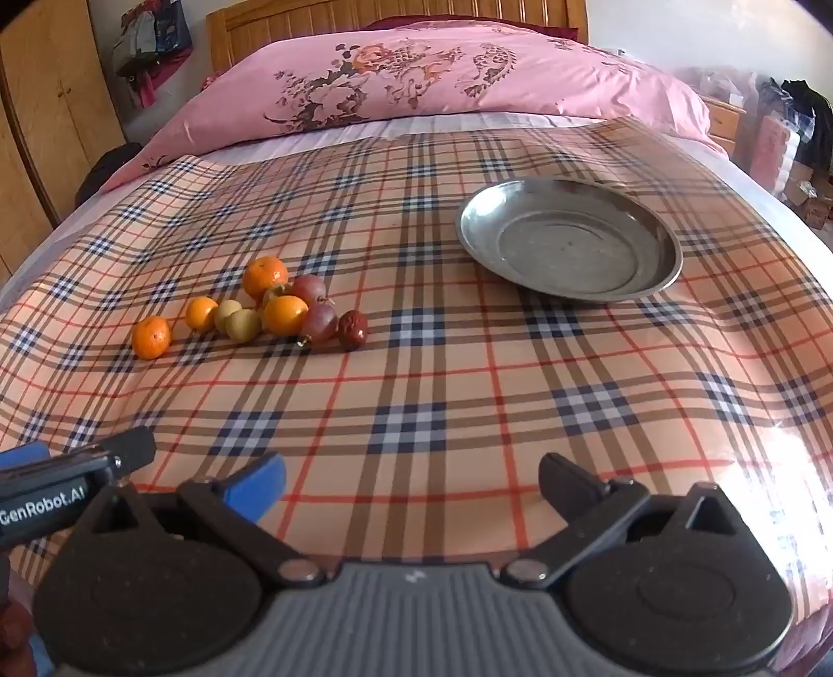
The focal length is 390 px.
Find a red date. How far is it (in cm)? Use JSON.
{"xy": [354, 323], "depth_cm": 26.8}
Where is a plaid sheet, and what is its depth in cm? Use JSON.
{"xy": [412, 442], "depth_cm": 19.5}
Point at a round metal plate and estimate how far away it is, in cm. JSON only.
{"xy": [565, 238], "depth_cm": 34.5}
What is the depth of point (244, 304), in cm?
33.9
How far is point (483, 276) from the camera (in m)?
0.317
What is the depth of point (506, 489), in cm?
15.8
